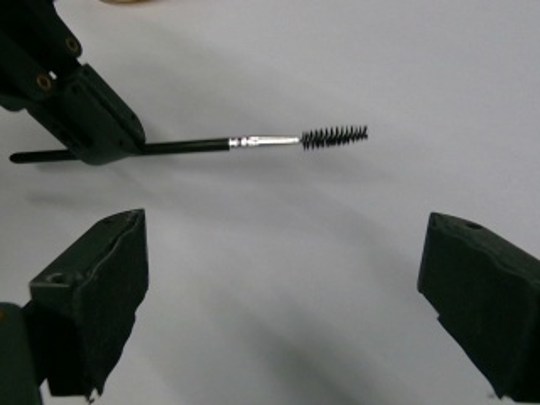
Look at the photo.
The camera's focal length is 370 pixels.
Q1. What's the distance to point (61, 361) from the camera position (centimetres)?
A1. 6.3 cm

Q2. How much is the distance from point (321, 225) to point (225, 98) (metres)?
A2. 0.102 m

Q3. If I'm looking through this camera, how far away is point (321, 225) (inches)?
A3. 6.7 in

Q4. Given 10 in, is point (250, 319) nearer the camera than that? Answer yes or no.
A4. Yes

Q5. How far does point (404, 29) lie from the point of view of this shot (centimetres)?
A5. 25.1 cm

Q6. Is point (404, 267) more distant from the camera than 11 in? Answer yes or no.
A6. No

